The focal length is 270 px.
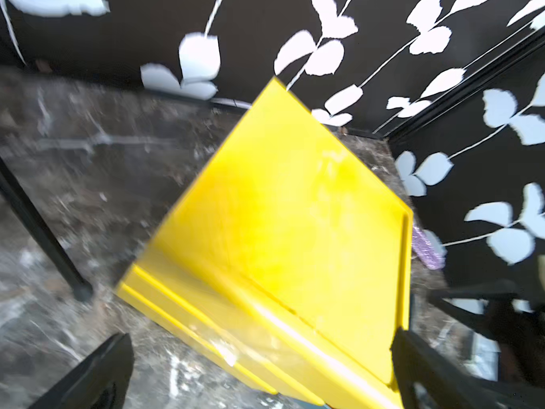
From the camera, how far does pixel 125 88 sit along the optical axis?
0.41 meters

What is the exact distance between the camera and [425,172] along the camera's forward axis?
820 mm

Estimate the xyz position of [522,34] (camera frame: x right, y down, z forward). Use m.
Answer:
(0.543, -0.347, 0.597)

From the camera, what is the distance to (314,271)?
0.20m

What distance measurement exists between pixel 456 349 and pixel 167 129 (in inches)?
29.24

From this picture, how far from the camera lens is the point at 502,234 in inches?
26.90

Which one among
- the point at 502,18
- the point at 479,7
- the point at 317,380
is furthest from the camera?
the point at 502,18

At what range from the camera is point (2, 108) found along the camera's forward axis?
0.31m

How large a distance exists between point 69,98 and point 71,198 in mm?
144

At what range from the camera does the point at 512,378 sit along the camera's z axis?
0.25 m

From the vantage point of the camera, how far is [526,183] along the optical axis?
645 mm

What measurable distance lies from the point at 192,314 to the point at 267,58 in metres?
0.43

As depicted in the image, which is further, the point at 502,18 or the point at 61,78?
the point at 502,18

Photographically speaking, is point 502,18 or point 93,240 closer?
point 93,240

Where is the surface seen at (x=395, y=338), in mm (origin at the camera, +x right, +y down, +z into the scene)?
(43, 44, 99)

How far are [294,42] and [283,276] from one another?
1.363 ft

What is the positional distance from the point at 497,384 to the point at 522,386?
14 mm

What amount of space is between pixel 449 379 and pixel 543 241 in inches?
30.87

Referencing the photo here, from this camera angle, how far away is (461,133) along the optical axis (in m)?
0.74

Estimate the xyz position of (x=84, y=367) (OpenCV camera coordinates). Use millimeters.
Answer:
(-53, 43, 75)

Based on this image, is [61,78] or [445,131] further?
[445,131]

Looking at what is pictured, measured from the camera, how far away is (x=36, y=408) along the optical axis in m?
0.06

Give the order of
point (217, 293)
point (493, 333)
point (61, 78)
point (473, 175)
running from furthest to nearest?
point (473, 175) → point (61, 78) → point (493, 333) → point (217, 293)
